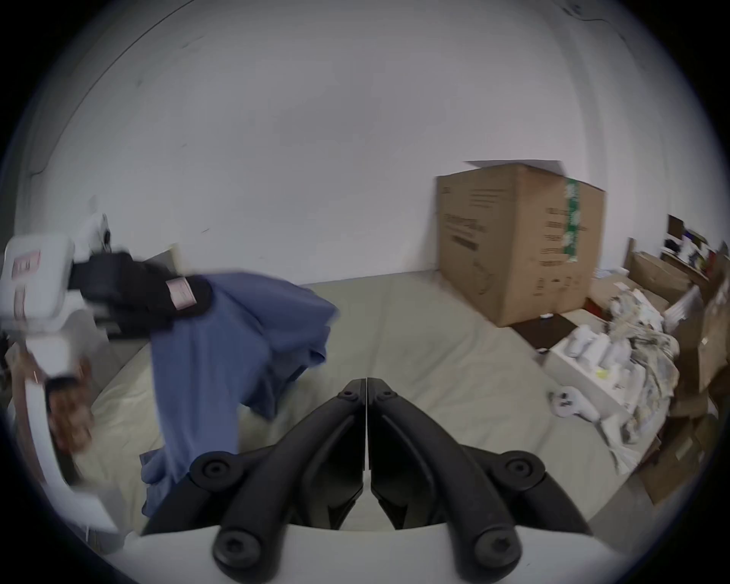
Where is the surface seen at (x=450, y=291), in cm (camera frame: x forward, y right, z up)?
(88.7, 36.9, 0.5)

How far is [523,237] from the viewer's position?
1.614 feet

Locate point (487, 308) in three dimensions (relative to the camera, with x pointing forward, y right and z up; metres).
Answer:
(0.667, 0.424, -0.054)

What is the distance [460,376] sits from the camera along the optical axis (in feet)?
1.495

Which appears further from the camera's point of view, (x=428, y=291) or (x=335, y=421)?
(x=428, y=291)

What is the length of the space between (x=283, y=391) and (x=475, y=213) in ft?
2.693

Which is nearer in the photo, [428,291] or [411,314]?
[411,314]

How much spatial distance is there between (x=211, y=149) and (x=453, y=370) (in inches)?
56.33

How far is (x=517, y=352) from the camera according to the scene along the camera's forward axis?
0.487 metres

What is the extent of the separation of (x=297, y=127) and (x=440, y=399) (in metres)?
1.193

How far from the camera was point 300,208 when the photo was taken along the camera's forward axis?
3.206ft

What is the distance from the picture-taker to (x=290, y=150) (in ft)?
2.801

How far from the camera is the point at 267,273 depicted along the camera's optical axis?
109.1cm

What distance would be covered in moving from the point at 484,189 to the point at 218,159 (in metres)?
1.236

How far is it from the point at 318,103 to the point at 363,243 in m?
0.760

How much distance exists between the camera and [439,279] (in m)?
1.016

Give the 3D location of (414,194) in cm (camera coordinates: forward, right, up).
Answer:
(98.5, 24.9, 48.9)

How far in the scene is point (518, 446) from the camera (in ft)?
0.859

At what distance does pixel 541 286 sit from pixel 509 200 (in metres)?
0.307

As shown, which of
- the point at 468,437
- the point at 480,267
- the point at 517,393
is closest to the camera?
the point at 468,437

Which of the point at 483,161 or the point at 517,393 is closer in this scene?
the point at 517,393

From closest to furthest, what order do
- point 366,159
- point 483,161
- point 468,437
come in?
1. point 468,437
2. point 483,161
3. point 366,159

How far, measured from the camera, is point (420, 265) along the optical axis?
3.742 ft
